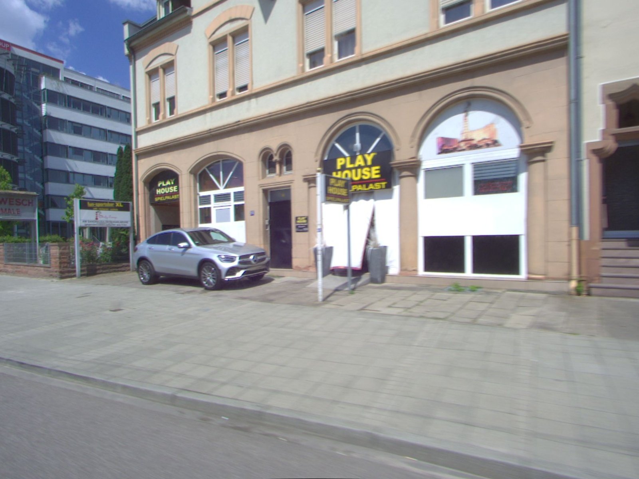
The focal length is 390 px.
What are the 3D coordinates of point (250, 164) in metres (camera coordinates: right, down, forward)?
(-2.29, -2.37, 12.92)

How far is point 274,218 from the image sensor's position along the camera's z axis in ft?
41.7

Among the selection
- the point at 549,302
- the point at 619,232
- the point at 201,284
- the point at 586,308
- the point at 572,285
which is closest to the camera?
the point at 586,308

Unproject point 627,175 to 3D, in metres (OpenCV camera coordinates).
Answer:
(6.79, -1.36, 8.78)

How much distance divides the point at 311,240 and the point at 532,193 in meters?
5.82

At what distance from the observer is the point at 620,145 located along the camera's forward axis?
875 centimetres

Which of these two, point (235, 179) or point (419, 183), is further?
point (235, 179)

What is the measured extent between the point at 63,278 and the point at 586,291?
52.9 ft

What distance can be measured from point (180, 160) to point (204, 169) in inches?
43.8

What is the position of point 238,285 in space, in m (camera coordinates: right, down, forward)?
(-2.24, 1.21, 10.71)

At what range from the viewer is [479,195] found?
9.11 m

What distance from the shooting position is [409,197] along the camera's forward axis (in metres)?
9.79

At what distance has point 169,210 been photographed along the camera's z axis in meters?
17.5

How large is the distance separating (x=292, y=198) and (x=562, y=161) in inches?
273

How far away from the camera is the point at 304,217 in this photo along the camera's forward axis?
11.6 m

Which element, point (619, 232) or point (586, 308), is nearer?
point (586, 308)

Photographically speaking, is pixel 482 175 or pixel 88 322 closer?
pixel 88 322

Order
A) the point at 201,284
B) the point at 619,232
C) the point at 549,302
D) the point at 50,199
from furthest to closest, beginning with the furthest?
the point at 50,199
the point at 201,284
the point at 619,232
the point at 549,302

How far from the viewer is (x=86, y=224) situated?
48.6 feet

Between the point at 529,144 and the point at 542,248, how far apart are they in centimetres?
208

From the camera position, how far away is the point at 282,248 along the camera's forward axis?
12540mm

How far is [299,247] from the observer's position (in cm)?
1180

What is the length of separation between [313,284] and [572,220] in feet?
18.9
